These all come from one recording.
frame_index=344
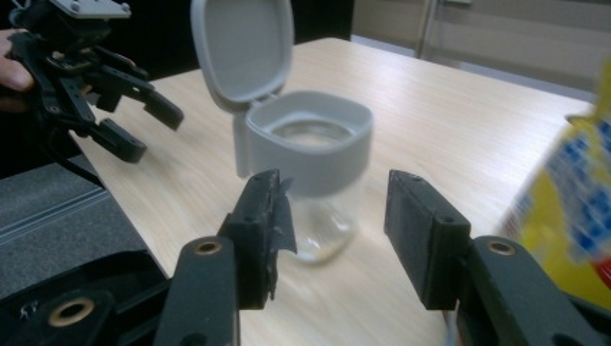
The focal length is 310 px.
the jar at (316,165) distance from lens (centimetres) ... 17.6
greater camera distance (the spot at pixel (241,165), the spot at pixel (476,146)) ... spot at pixel (476,146)
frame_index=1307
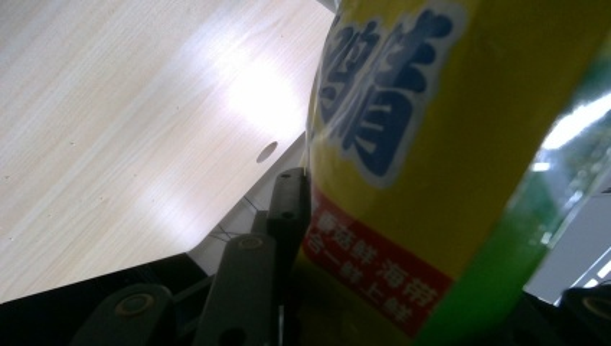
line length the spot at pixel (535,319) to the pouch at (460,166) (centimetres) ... 3.7
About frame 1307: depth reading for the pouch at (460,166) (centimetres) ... 5.0
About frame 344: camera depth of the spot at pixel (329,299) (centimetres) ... 21.2
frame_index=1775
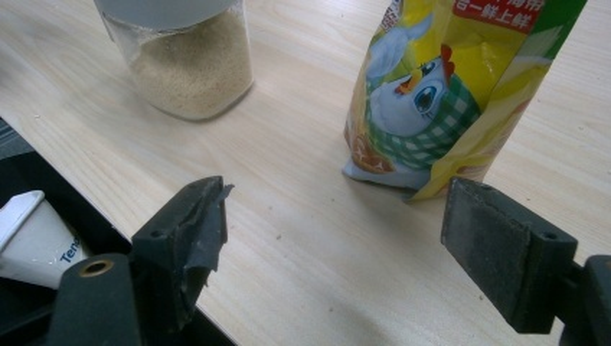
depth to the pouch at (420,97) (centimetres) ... 10.4
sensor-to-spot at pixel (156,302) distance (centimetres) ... 6.6
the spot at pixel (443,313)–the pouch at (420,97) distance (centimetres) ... 9.7
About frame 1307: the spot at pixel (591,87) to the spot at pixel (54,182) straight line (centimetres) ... 26.3
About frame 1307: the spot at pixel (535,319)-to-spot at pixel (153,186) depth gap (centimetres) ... 23.2
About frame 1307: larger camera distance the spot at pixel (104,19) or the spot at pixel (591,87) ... spot at pixel (104,19)
